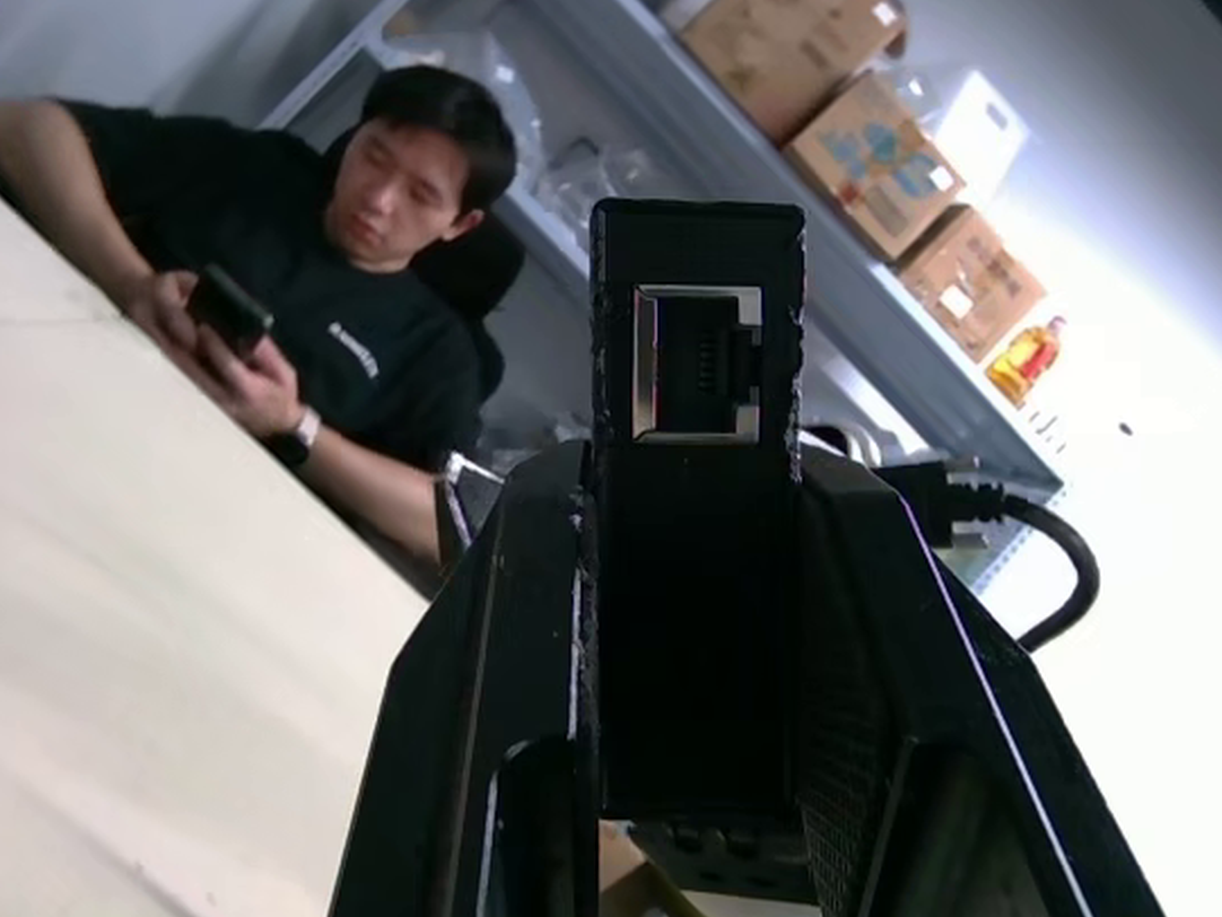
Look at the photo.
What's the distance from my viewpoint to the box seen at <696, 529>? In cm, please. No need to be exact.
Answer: about 8 cm
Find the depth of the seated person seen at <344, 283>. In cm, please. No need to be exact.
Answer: about 111 cm
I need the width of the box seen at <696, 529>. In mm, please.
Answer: about 19 mm
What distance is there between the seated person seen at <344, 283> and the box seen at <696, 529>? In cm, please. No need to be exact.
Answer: about 108 cm
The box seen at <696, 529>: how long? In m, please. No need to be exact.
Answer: about 0.06 m
